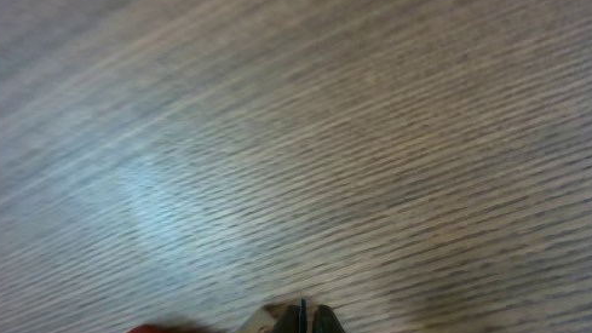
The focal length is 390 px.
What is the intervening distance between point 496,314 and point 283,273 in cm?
6.8

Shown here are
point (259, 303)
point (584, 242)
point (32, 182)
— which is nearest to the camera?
point (584, 242)

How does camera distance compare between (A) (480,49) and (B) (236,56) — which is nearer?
(A) (480,49)

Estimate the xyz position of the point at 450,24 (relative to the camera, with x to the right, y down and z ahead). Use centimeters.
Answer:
(4.7, -4.3, 11.8)

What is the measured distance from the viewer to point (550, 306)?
0.112 metres

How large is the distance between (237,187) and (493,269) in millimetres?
86

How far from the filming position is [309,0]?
130 mm

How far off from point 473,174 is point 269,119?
0.068m

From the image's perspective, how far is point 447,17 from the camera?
119 millimetres

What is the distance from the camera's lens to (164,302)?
0.146m

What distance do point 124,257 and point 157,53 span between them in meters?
0.077

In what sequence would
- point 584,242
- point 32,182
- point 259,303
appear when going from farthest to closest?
point 32,182
point 259,303
point 584,242

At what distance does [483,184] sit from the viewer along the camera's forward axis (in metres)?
0.117

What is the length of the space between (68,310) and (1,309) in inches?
1.36

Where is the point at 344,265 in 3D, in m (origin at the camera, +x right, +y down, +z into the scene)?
(0.016, 0.033, 0.128)

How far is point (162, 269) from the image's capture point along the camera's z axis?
14.6cm

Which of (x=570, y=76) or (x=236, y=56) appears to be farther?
(x=236, y=56)

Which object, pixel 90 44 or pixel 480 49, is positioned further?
pixel 90 44

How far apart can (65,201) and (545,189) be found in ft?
0.558

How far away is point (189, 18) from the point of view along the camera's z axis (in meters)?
0.141

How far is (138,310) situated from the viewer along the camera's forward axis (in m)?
0.149

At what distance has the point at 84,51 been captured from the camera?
0.503 ft

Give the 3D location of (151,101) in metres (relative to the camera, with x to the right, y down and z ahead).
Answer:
(-0.053, -0.024, 0.146)
